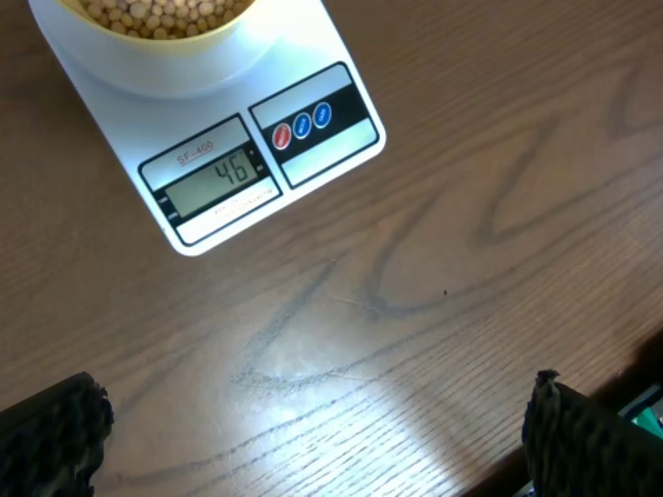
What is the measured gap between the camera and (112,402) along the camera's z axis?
10.78 inches

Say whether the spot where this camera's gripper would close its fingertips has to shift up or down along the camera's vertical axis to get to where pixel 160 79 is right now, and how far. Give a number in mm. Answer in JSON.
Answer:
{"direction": "up", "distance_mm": 124}

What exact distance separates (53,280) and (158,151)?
0.102 metres

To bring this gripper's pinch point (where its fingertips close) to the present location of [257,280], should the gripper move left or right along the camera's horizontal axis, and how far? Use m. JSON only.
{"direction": "left", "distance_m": 0.045}

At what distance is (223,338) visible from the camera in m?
0.288

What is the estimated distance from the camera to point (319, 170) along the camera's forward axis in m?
0.283

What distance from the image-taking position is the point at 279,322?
11.64 inches

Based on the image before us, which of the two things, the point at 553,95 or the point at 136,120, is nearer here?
the point at 136,120

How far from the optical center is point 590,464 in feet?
0.261

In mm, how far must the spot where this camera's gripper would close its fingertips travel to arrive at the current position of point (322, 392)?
217

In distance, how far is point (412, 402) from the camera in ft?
1.039

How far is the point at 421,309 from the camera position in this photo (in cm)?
31.7

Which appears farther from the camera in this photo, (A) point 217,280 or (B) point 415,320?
(B) point 415,320

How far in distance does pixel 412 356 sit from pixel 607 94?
250 mm

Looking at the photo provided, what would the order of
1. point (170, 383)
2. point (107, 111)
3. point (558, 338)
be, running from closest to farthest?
1. point (107, 111)
2. point (170, 383)
3. point (558, 338)

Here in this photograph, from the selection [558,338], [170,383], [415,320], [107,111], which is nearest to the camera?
[107,111]

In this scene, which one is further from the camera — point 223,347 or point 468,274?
point 468,274

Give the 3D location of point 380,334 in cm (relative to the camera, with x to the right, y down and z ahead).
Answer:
(3.3, 6.0, 31.1)

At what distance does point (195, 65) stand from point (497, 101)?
0.213 meters

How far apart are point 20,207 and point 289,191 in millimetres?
161

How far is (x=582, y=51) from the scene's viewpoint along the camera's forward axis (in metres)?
0.340

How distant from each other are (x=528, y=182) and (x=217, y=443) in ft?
0.932

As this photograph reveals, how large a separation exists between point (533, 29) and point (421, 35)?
0.292 ft

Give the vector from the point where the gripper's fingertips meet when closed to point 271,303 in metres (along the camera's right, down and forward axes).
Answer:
(-0.037, 0.002, 0.199)

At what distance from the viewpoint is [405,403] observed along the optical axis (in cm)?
31.6

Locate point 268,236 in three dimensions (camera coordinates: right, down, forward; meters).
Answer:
(-0.041, -0.008, 0.293)

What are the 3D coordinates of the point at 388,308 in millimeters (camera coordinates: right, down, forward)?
(39, 42, 312)
